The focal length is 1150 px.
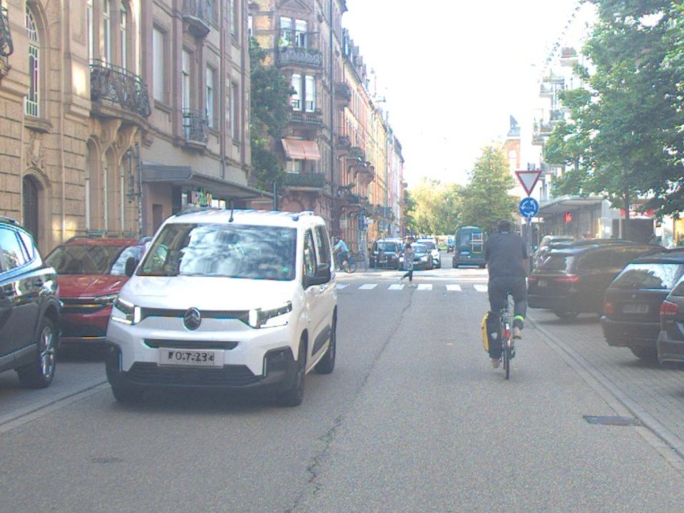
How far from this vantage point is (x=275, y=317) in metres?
10.7

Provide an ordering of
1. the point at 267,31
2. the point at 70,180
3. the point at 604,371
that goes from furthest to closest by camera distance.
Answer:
the point at 267,31, the point at 70,180, the point at 604,371

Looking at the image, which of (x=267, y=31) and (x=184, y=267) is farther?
(x=267, y=31)

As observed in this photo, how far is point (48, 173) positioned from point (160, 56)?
33.1 feet

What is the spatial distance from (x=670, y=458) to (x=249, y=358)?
389 centimetres

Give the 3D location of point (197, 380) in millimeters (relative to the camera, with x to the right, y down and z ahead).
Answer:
(-1274, 1056, 10497)

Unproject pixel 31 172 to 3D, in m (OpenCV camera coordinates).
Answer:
(-5.98, -1.55, 23.11)

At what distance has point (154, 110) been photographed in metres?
31.1

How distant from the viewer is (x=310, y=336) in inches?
449

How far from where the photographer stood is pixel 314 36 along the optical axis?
69858mm

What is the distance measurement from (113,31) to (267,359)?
774 inches

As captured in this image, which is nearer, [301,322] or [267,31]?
[301,322]

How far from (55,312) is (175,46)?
22.5 meters

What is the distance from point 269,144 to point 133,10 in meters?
38.2

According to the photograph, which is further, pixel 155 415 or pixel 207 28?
pixel 207 28

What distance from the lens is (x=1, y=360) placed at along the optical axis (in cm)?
1065

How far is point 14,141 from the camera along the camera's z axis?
2165cm

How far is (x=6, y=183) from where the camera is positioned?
21.2m

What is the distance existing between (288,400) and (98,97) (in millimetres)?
16351

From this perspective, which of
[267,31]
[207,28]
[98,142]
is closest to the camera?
[98,142]

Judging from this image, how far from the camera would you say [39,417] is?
10270 millimetres

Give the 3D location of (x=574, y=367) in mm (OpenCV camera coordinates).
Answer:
(2972, 1361, 14563)

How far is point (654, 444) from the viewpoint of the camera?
896 centimetres
